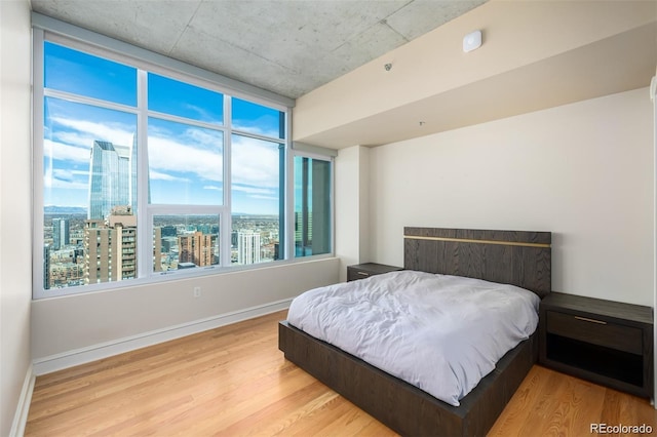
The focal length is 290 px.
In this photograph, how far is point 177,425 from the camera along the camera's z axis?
1822 mm

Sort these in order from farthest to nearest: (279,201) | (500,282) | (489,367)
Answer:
(279,201)
(500,282)
(489,367)

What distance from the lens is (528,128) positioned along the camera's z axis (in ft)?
10.1

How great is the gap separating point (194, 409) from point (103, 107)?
2781 millimetres

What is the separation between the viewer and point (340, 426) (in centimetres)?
180

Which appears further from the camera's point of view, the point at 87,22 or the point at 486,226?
the point at 486,226

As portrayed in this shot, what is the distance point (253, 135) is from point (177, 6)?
65.5 inches

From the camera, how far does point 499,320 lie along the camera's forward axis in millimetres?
2098

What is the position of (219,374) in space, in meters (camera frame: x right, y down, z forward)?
(-0.89, 1.28, 2.40)

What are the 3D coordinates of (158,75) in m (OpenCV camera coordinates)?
(-1.80, -1.52, 3.12)

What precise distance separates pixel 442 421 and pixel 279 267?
9.23ft

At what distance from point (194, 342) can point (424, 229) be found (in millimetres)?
2961

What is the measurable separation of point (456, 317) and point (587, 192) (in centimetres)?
193

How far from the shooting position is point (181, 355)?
274 centimetres

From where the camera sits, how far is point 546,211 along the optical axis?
2.98 m

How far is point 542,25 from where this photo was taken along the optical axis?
2.02 m

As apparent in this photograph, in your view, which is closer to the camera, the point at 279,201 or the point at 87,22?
the point at 87,22

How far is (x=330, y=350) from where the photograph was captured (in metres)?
2.14

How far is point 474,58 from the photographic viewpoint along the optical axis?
2.32 m

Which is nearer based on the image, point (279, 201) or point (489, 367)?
point (489, 367)

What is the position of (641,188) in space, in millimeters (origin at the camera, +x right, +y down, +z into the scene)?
(2646, -256, 2490)

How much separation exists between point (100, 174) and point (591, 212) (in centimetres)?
462

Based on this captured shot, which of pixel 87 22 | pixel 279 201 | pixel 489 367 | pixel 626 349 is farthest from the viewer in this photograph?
pixel 279 201
